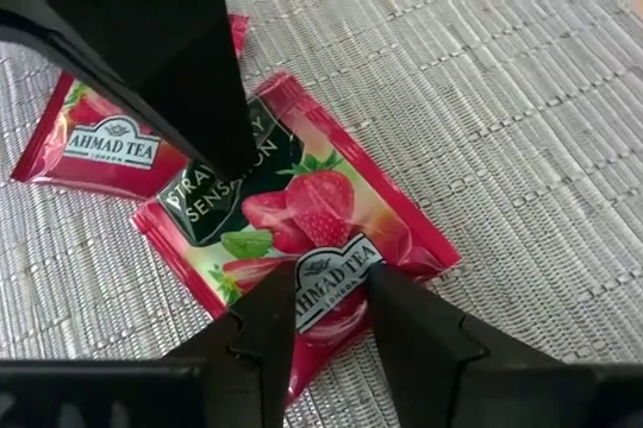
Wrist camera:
**In the gripper's camera frame: up or down to point at the strawberry sachet near (x=303, y=226)?
[A] up [B] down**
[A] up

**hmm, the strawberry sachet near (x=303, y=226)... left of my hand or right?
[A] right [B] left**
[B] left

